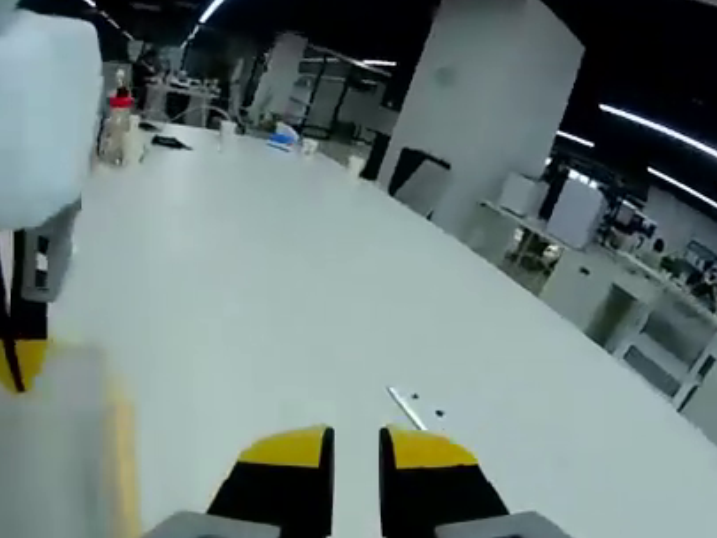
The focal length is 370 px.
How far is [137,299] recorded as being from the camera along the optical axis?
1.238ft

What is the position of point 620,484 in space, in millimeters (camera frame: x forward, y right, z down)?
(328, 334, 275)

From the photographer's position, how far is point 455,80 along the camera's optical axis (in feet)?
9.08

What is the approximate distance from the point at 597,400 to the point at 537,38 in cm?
303.0

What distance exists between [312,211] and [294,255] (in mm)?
290

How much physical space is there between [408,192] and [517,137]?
149.8 centimetres

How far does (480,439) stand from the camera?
14.25 inches

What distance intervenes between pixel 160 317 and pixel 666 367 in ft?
6.78

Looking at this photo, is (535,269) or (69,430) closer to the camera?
(69,430)

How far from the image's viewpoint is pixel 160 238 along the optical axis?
52.5 centimetres

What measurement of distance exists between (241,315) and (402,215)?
2.776 ft

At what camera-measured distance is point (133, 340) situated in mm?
322

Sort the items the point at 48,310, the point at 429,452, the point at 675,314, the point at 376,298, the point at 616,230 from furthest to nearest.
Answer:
the point at 616,230
the point at 675,314
the point at 376,298
the point at 48,310
the point at 429,452

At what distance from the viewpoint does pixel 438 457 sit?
9.0 centimetres

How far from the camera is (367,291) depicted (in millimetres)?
608

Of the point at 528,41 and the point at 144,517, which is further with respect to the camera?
the point at 528,41

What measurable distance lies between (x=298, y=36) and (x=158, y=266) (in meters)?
5.68

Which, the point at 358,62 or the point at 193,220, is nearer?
the point at 193,220

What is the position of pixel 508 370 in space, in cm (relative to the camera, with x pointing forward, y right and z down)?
(51.8, 22.7, 15.4)

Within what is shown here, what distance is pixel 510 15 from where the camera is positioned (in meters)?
2.30

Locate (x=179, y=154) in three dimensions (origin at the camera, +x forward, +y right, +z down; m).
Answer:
(1.012, -0.546, -0.348)

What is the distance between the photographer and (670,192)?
12.304 feet

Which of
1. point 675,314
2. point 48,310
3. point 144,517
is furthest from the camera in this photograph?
point 675,314
